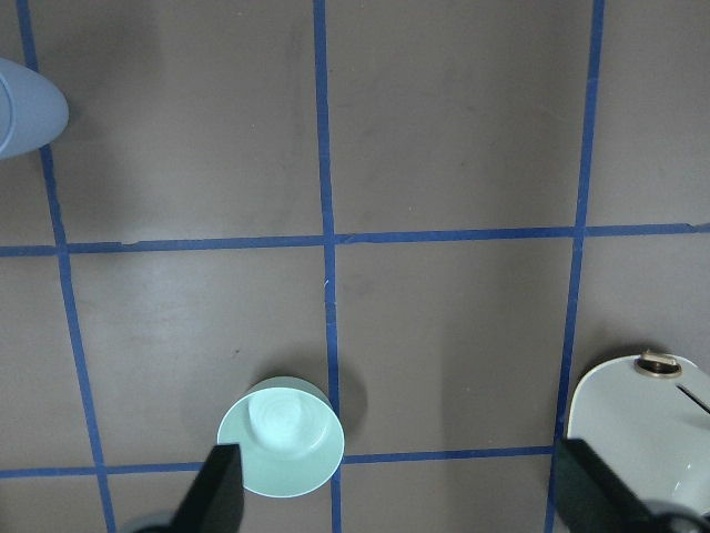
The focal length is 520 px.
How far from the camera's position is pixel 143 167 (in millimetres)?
452

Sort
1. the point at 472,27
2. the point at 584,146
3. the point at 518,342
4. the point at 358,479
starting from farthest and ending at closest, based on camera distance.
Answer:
the point at 358,479
the point at 518,342
the point at 584,146
the point at 472,27

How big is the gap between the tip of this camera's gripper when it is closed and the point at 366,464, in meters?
0.412

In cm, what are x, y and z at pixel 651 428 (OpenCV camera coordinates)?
(29.8, 16.4, 52.1)

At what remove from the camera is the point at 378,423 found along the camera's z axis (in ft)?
1.740

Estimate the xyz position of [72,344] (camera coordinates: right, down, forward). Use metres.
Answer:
(-0.273, 0.075, 0.495)

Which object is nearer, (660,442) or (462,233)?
(462,233)

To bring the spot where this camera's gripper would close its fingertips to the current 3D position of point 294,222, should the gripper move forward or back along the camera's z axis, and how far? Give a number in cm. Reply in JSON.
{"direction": "forward", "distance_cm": 31.0}

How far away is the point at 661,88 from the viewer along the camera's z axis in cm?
45.0

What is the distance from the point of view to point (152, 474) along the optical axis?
0.537m

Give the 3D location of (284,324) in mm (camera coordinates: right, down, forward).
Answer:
(-70, 56, 497)

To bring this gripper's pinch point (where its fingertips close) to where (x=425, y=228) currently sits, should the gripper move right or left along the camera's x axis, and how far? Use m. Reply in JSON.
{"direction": "right", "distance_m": 0.051}

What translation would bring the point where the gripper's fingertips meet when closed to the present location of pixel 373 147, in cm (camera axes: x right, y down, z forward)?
(0.2, -16.3, 29.4)

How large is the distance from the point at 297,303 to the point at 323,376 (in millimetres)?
81

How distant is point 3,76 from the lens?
0.340 meters

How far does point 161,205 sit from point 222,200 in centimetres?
5.5

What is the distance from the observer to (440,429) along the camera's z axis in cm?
53.5

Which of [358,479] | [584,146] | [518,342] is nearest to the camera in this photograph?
[584,146]

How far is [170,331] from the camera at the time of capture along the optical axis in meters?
0.494

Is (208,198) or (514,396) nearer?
(208,198)

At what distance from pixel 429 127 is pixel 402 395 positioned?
0.863 feet

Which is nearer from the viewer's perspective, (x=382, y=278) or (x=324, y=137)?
(x=324, y=137)

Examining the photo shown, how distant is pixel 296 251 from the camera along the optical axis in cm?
47.8

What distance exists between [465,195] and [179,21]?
28.3 centimetres

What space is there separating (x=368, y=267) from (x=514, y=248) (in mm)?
138

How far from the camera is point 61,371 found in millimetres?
502
